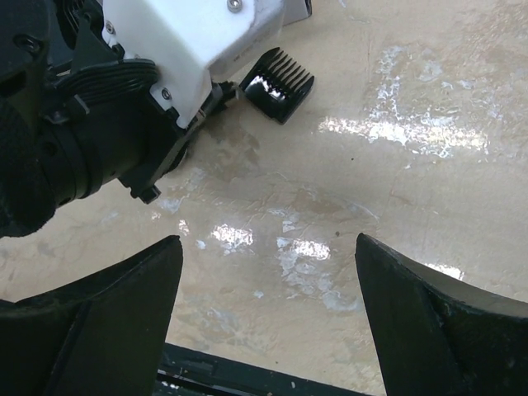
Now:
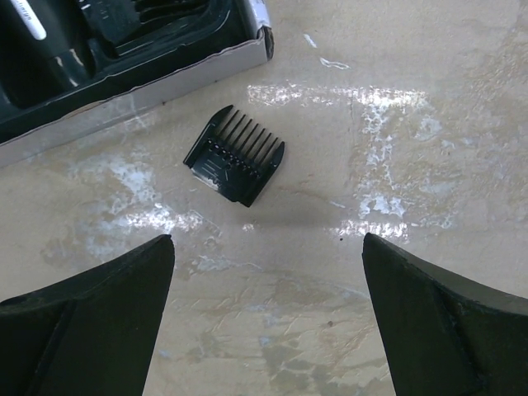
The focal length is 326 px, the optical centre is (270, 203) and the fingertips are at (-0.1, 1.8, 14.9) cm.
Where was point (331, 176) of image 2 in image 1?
[348, 105]
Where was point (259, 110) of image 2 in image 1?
[298, 52]
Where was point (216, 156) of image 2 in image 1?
[262, 82]
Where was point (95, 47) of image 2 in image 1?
out of view
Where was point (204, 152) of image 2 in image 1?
[254, 78]
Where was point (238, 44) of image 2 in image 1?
out of view
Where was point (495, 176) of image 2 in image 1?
[489, 115]
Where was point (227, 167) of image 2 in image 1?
[269, 91]
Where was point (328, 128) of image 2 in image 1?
[349, 68]
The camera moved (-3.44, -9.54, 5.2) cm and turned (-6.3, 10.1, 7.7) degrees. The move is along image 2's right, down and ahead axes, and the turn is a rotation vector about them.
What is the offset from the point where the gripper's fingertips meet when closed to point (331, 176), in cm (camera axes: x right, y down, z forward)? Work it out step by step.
In image 1: (348, 105)
Lens distortion: small
Without the rotation = (348, 105) rotated by (6.3, -10.1, -7.7) degrees = (275, 61)
Disparity in y = 61 - 176 = -115 px
Pixels from centre = 61 - 203 = -142 px
Depth = (focal length * move down - pixels from centre * move ahead) / disparity = (326 * (-9.54) - (-142) * 5.2) / (-115) = (-3110.04 - (-738.4)) / (-115) = -2371.64 / (-115) = 20.6 cm
Right of the camera = (x - centre x) * depth / focal length = (331 - 270) * 20.6 / 326 = 3.9 cm
Down from the camera = (y - centre y) * depth / focal length = (176 - 203) * 20.6 / 326 = -1.7 cm
From the fingertips = (right, down, depth) - fingertips = (3.9, -1.7, 20.6) - (-0.1, 1.8, 14.9) = (4.0, -3.5, 5.7) cm
Is that point where the fingertips would close? no
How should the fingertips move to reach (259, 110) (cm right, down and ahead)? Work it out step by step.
In image 1: (298, 52)
Lens distortion: small
Without the rotation = (298, 52) rotated by (6.3, -10.1, -7.7) degrees = (216, 6)
Disparity in y = 6 - 110 = -104 px
Pixels from centre = 6 - 203 = -197 px
Depth = (focal length * move down - pixels from centre * move ahead) / disparity = (326 * (-9.54) - (-197) * 5.2) / (-104) = (-3110.04 - (-1024.4)) / (-104) = -2085.64 / (-104) = 20.1 cm
Right of the camera = (x - centre x) * depth / focal length = (259 - 270) * 20.1 / 326 = -0.7 cm
Down from the camera = (y - centre y) * depth / focal length = (110 - 203) * 20.1 / 326 = -5.7 cm
From the fingertips = (right, down, depth) - fingertips = (-0.7, -5.7, 20.1) - (-0.1, 1.8, 14.9) = (-0.6, -7.5, 5.2) cm
Is that point where the fingertips would close? no
